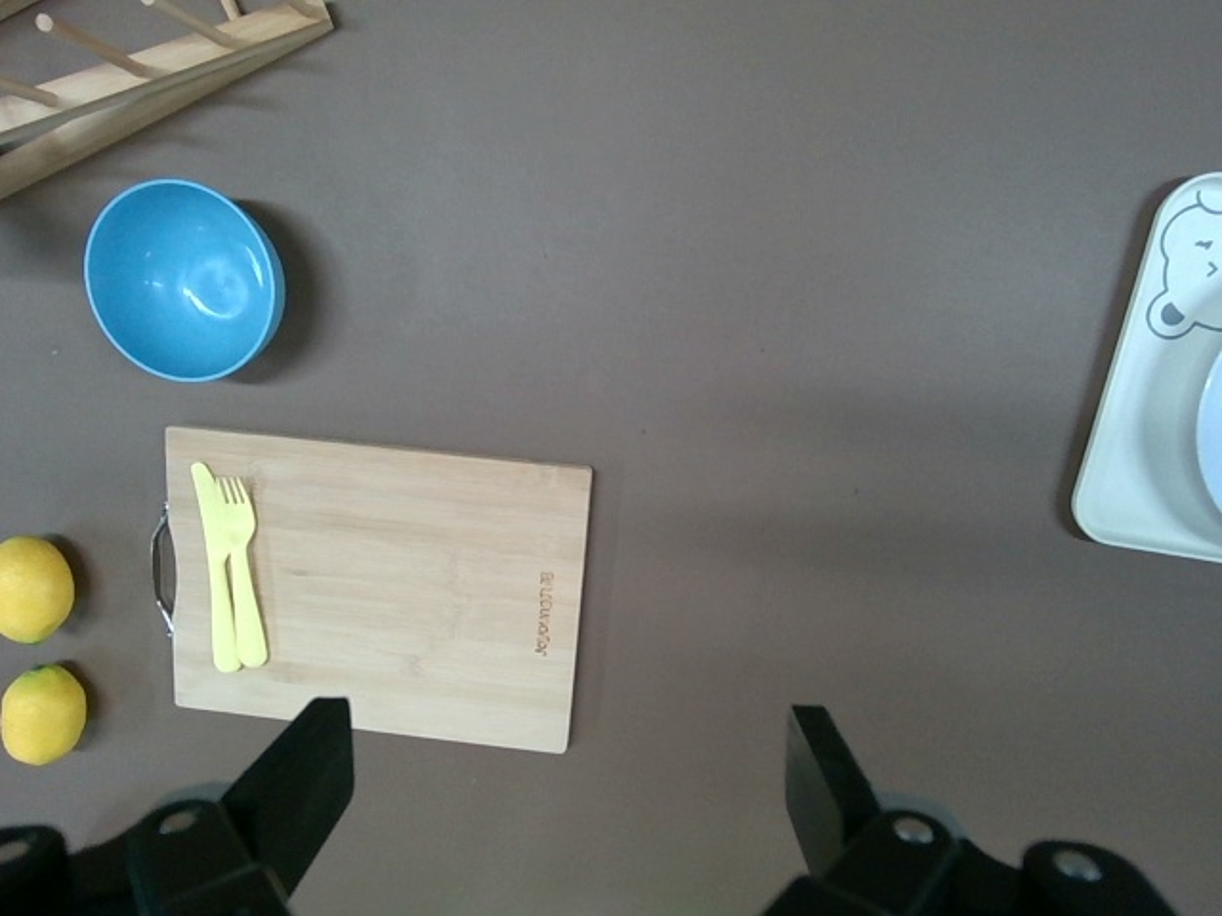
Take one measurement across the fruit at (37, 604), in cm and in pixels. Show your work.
Real size: about 8.0 cm
Opposite edges: (37, 539), (37, 642)
Apparent size = 642 - 539 = 103 px
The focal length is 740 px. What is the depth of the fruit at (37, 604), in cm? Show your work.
Depth = focal length * real size / apparent size = 740 * 8.0 / 103 = 57.5 cm
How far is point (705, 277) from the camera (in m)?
0.535
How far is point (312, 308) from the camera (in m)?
0.553
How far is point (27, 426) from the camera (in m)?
0.581
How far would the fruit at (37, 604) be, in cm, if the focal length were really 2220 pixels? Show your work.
Depth = focal length * real size / apparent size = 2220 * 8.0 / 103 = 172.4 cm
